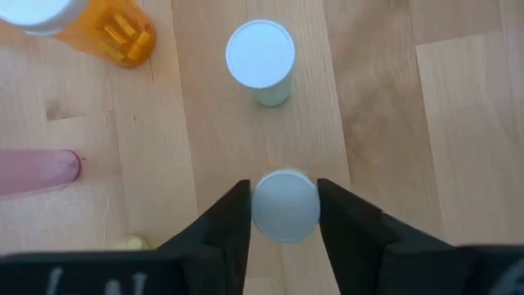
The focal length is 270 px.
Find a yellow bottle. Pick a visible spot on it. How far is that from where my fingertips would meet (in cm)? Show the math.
Where the fingertips would meet: at (288, 193), depth ≈ 10.9 cm
Yellow bottle: at (104, 27), depth ≈ 13.4 cm
Ahead = object depth - fingertip depth = 13.4 - 10.9 = 2.5 cm
Right of the fingertips ≈ -9.1 cm
Down from the fingertips ≈ -8.0 cm
Straight-line distance = √(ahead² + right² + down²) = √(2.5² + (-9.1)² + (-8.0)²) = 12.4 cm
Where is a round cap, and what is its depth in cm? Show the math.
Location: (260, 45)
Edge pixels: (226, 54), (294, 54)
Size in the image = 294 - 226 = 68 px
Actual size ≈ 2.7 cm
Depth = focal length · actual size / size in the image = 270 · 2.7 / 68 = 10.7 cm
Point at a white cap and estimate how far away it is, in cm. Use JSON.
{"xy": [41, 16], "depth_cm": 10.7}
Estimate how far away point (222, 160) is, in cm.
16.6
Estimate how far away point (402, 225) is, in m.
0.068
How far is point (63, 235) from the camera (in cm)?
17.5
